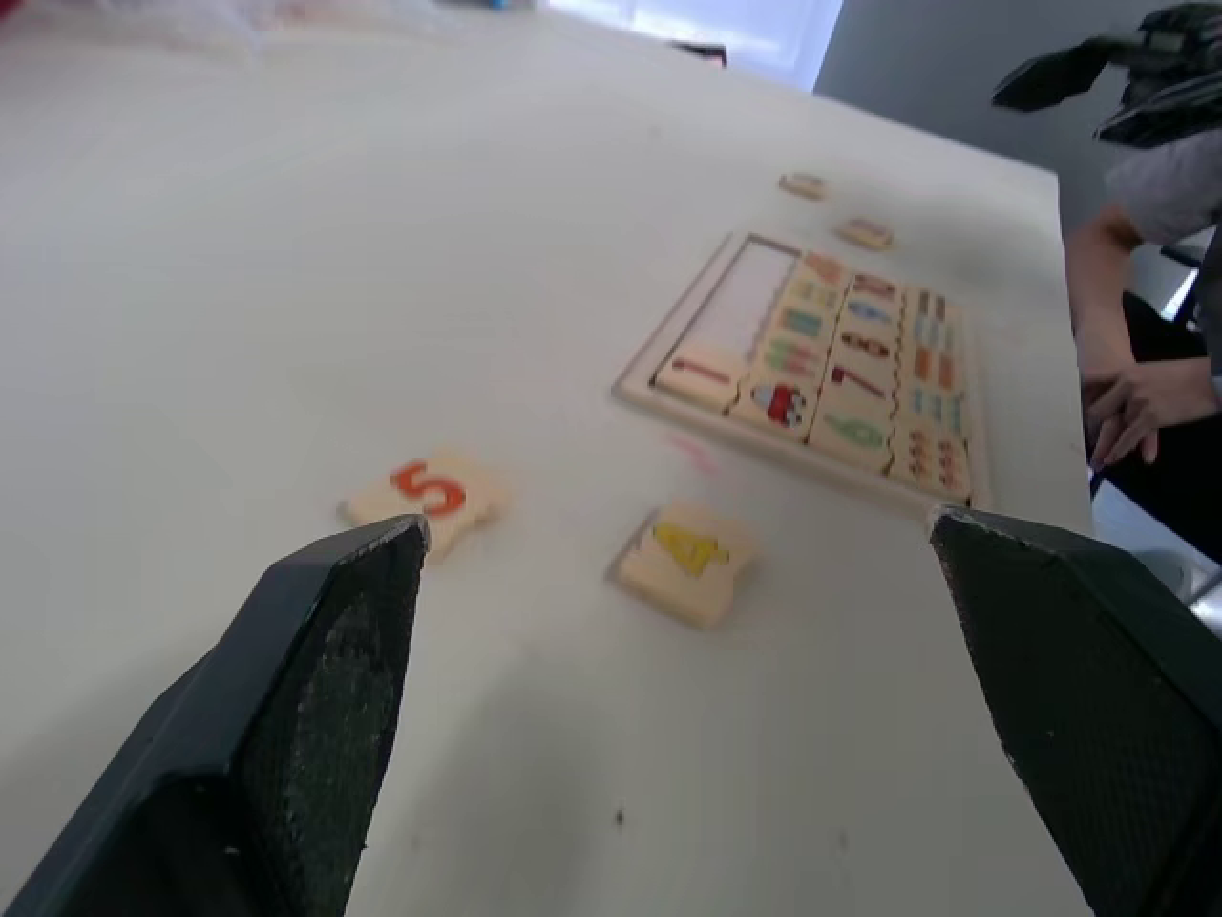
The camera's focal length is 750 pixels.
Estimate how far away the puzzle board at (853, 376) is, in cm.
29.6
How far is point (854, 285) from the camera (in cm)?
37.3
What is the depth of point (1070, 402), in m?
0.331
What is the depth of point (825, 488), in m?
0.236
